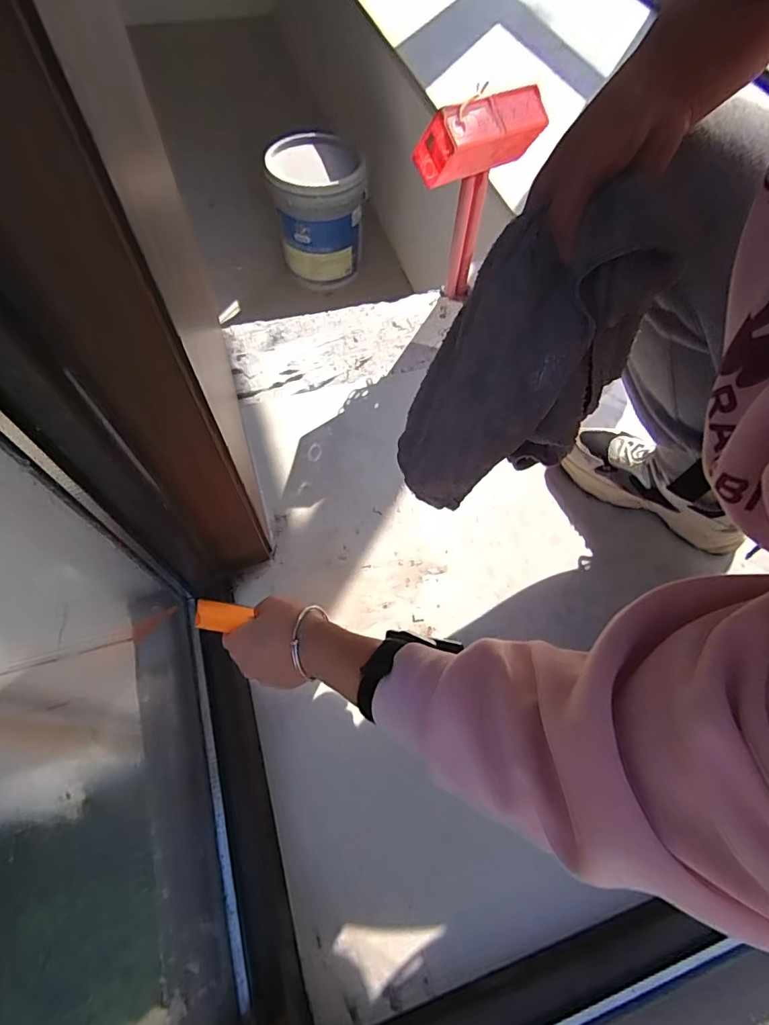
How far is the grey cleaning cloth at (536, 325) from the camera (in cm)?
35.8
